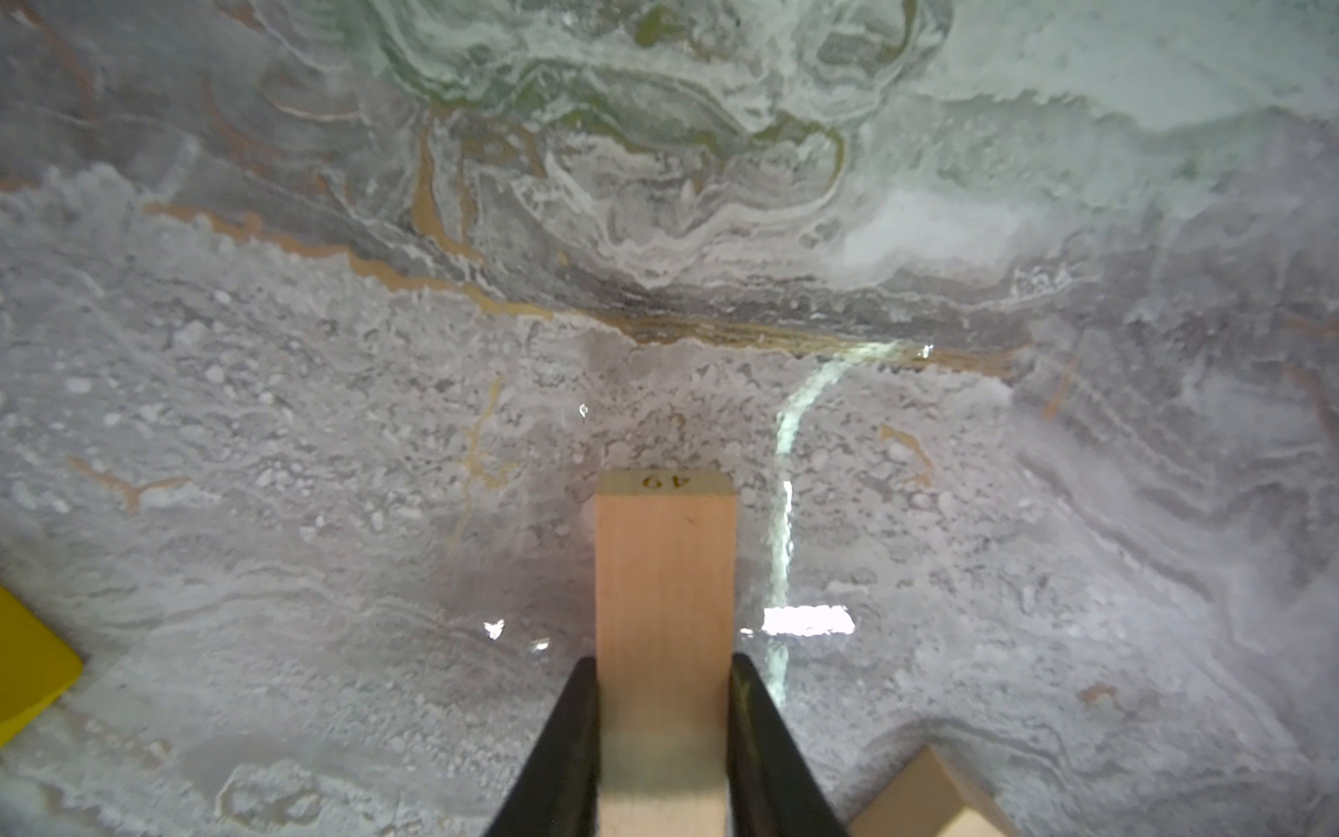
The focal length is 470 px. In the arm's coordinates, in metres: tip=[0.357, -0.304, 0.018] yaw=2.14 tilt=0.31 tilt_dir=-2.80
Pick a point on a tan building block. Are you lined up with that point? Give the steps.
Tan building block: at (662, 572)
Going straight down, the gripper lands at: (664, 676)
Gap right in the image ~ -0.001 m
Gap up in the image ~ 0.027 m
Image right, in the arm's axes = (cos(yaw), sin(yaw)) = (cos(2.14), sin(2.14)) = (-0.539, 0.842)
Image up, in the arm's axes = (-sin(yaw), cos(yaw)) = (-0.842, -0.539)
Move = gap right * image right + gap up * image up = -0.001 * (-0.539, 0.842) + 0.027 * (-0.842, -0.539) = (-0.022, -0.015) m
Goal = tip + move = (0.357, -0.304) + (-0.022, -0.015) = (0.335, -0.319) m
Distance to move = sqrt((-0.022)**2 + (-0.015)**2) = 0.027 m
Lined up (within 0.02 m)? 0.027 >= 0.02, so no
